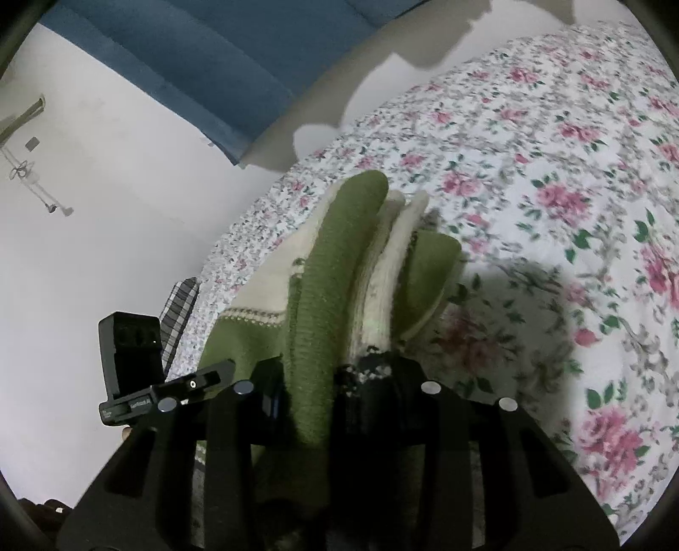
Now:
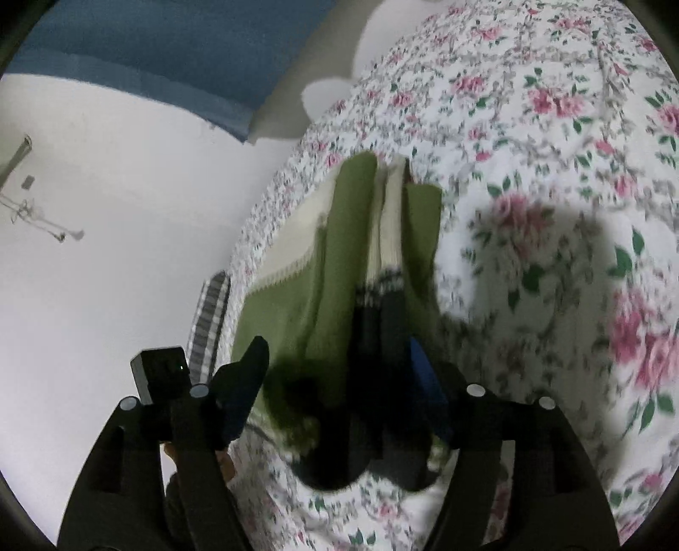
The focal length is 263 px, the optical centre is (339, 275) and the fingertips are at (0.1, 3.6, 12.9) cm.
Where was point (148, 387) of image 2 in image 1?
[114, 355]
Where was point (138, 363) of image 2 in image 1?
[108, 325]
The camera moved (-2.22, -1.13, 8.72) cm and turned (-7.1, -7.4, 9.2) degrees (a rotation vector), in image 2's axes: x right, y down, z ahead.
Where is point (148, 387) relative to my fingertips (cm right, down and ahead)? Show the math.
Same point in image 1: (114, 355)
Lens distortion: too large to triangulate
Depth by eye ~ 21.1 cm
Right of the camera ~ -20.9 cm
Down from the camera ~ 12.3 cm
From the fingertips = (right, down, depth) - fingertips = (-20.9, 12.3, 21.1) - (0.1, 3.6, 12.9) = (-21.0, 8.7, 8.2) cm
Would closing now pinch that exact spot? no
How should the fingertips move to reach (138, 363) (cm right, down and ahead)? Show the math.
Same point in image 1: (108, 325)
Lens distortion: too large to triangulate
Depth by eye ~ 22.5 cm
Right of the camera ~ -23.3 cm
Down from the camera ~ 10.3 cm
From the fingertips = (right, down, depth) - fingertips = (-23.3, 10.3, 22.5) - (0.1, 3.6, 12.9) = (-23.4, 6.7, 9.6) cm
Would closing now pinch that exact spot? no
